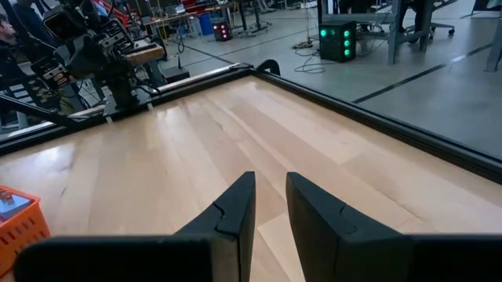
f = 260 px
[INFO] the orange basket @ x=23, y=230 lateral position vs fingertips: 27 cm to the left
[INFO] wrist-cam vertical offset from the gripper axis to the orange basket: 15 cm down
[INFO] remaining end effector advance to the orange basket: 14 cm
